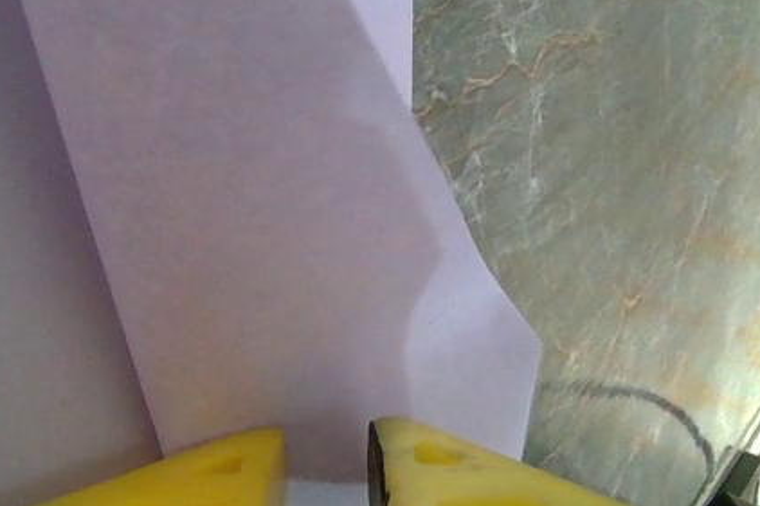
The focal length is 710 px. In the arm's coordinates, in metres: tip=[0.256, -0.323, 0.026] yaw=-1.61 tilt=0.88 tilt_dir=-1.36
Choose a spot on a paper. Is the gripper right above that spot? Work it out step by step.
Paper: pixel (301, 283)
Spot straight below the gripper: (268, 427)
Offset right in the picture ≈ 0.007 m
Offset up in the picture ≈ 0.020 m
Picture right, in the arm's axes = (cos(yaw), sin(yaw)) = (cos(-1.61), sin(-1.61)) = (-0.039, -0.999)
Picture up, in the arm's axes = (-sin(yaw), cos(yaw)) = (0.999, -0.039)
Move = offset right * picture right + offset up * picture up = 0.007 * (-0.039, -0.999) + 0.020 * (0.999, -0.039) = (0.020, -0.008) m
Target = tip + move = (0.256, -0.323) + (0.020, -0.008) = (0.276, -0.331) m
Length of the move = sqrt(0.020^2 + (-0.008)^2) = 0.022 m
Lined up (within 0.02 m)? 0.022 >= 0.02, so no
